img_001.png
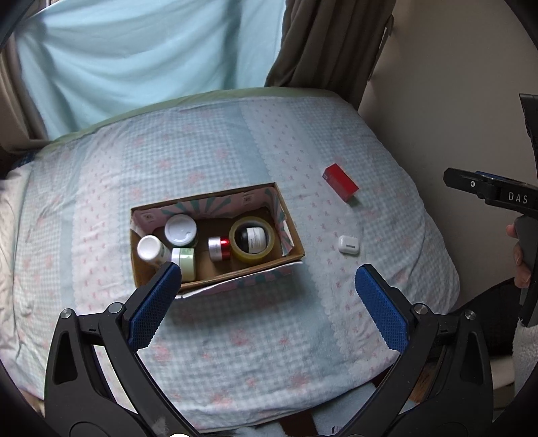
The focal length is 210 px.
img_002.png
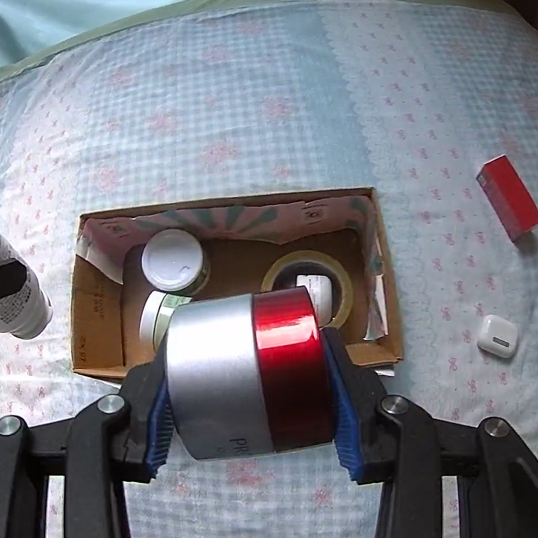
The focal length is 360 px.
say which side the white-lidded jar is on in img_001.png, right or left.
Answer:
left
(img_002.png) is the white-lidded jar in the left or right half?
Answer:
left
